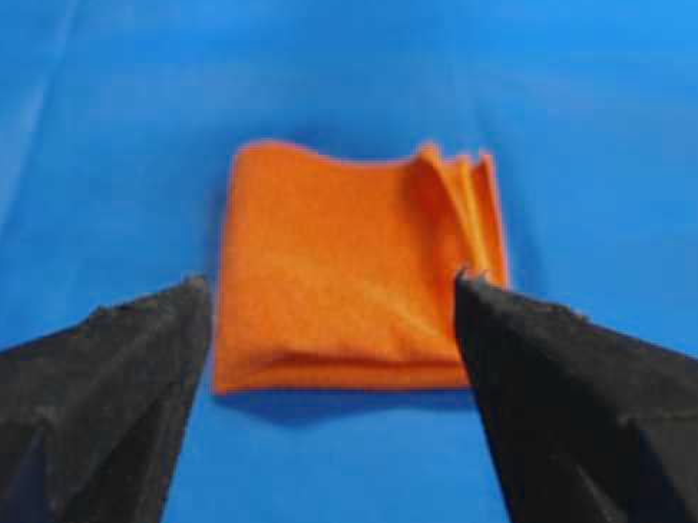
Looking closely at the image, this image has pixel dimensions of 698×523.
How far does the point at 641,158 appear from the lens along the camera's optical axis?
547mm

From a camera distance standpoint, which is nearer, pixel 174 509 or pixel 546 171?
pixel 174 509

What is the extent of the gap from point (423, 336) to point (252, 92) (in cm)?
23.4

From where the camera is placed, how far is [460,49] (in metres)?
0.622

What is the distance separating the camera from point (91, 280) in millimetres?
481

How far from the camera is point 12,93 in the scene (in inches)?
23.30

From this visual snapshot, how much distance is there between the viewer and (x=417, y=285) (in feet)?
1.523

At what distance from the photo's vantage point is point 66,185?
1.743 feet

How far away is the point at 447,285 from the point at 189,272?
137 mm

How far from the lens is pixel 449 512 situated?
1.288 ft

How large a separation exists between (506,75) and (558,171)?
0.313 ft

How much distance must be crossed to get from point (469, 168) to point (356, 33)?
16.4 centimetres

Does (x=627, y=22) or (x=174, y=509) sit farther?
(x=627, y=22)

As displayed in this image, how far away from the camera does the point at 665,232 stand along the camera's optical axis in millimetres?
506

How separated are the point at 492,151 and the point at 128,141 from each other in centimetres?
22.3

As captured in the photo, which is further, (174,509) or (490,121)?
(490,121)

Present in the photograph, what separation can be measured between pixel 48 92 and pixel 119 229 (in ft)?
0.478

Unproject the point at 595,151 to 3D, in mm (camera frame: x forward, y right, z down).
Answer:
(552, 147, -66)

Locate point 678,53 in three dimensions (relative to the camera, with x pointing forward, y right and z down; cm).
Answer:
(61.8, 22.0, -13.9)

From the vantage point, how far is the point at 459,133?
0.563m

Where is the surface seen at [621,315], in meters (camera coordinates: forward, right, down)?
(0.466, 0.137, 0.027)
